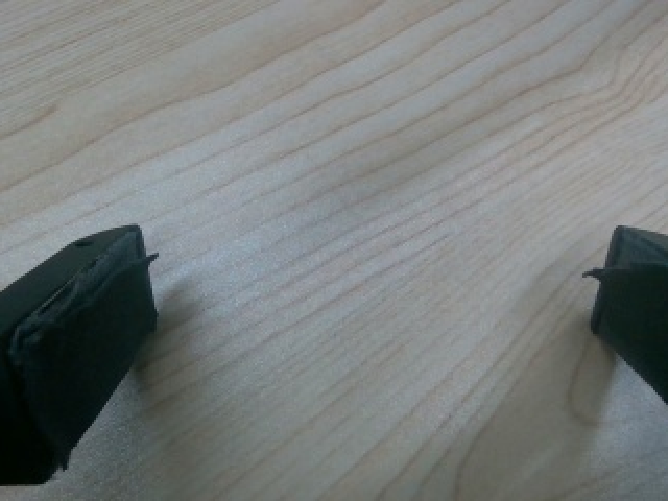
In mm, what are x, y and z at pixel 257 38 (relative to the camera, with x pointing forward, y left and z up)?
(126, 21, 59)

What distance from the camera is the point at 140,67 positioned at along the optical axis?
0.122m

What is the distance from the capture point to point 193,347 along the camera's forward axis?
0.312ft

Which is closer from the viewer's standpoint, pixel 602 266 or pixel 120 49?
pixel 602 266

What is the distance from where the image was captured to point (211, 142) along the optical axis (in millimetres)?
113

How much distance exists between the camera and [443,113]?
117 mm

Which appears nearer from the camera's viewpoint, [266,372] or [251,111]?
[266,372]

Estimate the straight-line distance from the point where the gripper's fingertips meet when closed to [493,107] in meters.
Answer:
0.051

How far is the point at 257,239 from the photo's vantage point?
10.4 cm

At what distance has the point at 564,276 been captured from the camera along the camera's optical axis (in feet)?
0.332

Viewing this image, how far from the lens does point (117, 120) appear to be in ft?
0.379

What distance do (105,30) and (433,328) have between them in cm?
11.9

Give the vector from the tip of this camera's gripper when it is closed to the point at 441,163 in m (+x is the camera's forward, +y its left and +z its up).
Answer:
(0.000, -0.016, 0.023)

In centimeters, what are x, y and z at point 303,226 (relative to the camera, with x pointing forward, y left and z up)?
(10.5, 0.7, 0.6)

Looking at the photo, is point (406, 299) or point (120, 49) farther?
point (120, 49)

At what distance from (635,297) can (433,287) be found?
38mm

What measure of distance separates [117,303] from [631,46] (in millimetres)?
146

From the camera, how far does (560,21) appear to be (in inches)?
5.11

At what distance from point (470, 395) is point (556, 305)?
0.028 m

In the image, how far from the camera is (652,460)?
87mm

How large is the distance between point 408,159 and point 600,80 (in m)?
0.060

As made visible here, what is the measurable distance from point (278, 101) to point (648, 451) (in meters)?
0.114

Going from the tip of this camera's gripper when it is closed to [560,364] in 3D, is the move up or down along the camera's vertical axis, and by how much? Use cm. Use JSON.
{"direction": "down", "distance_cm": 2.2}

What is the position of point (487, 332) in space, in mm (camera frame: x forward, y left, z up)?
(97, -33, -18)

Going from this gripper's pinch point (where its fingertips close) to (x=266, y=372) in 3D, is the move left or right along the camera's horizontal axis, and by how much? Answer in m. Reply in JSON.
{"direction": "left", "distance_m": 0.025}
